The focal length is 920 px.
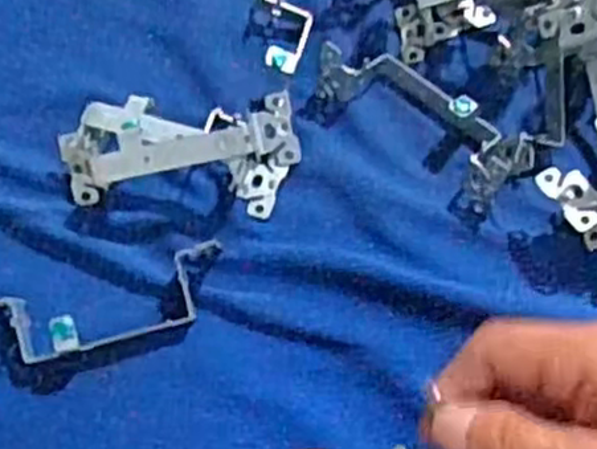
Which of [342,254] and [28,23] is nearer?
[342,254]

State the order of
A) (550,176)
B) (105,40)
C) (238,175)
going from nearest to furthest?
1. (550,176)
2. (238,175)
3. (105,40)

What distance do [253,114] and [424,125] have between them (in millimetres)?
81

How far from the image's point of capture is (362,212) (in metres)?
0.421

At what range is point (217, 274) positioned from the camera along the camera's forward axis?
412 mm

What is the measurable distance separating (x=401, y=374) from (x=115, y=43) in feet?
0.729

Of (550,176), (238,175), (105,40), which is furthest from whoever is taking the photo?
(105,40)

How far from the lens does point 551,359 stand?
1.011ft

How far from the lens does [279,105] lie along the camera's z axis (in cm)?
43.0

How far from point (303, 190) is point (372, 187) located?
0.104 ft

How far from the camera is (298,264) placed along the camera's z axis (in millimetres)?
412

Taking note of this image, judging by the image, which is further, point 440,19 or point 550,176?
point 440,19

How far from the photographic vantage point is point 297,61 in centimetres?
43.8

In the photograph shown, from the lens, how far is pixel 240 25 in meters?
0.468

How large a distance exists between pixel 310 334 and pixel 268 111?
0.105 m

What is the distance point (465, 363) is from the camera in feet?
1.080

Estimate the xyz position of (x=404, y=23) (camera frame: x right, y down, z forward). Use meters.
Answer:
(0.053, -0.101, 0.459)

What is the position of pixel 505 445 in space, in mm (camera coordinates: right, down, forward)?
(70, 75, 308)

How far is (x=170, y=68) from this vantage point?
1.517ft

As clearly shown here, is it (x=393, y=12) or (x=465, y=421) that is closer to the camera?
(x=465, y=421)

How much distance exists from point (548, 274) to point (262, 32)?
187 mm

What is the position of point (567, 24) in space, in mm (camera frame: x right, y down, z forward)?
(118, -88, 395)

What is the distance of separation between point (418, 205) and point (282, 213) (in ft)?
0.204
